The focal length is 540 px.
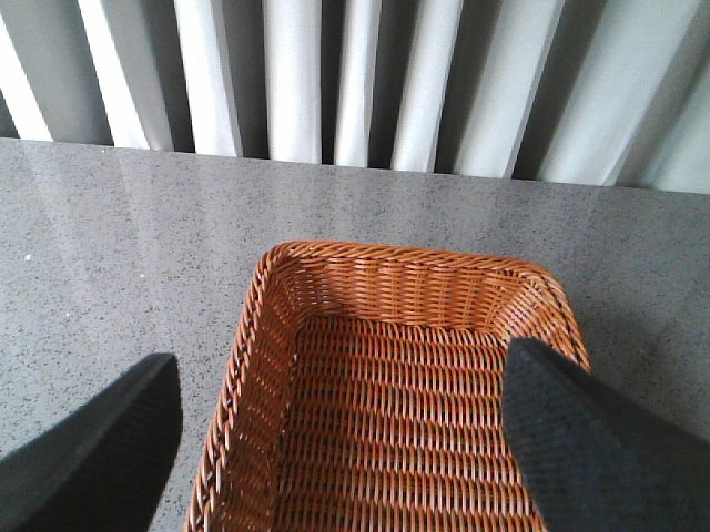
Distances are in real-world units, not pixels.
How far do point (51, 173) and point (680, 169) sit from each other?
0.72 meters

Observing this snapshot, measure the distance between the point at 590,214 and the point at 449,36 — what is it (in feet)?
0.84

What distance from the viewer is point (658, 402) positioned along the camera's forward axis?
0.44 m

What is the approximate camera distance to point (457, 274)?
0.45 m

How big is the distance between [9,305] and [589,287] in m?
0.53

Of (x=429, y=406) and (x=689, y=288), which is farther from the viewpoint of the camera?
(x=689, y=288)

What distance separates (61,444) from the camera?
73mm

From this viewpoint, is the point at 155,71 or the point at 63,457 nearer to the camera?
the point at 63,457

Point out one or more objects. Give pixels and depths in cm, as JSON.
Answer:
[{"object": "brown basket", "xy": [257, 334], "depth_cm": 38.7}]

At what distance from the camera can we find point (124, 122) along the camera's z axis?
0.63 meters

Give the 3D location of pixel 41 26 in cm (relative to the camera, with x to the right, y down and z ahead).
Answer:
(-32.6, -22.4, 56.9)

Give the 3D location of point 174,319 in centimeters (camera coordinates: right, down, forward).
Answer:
(-15.5, 6.7, 46.8)

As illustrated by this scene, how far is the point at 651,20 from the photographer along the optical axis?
52.2 cm

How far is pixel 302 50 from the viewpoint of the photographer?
569 mm

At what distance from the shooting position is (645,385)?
17.73 inches

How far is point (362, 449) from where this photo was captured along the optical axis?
1.248ft

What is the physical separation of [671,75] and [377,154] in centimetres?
32.3
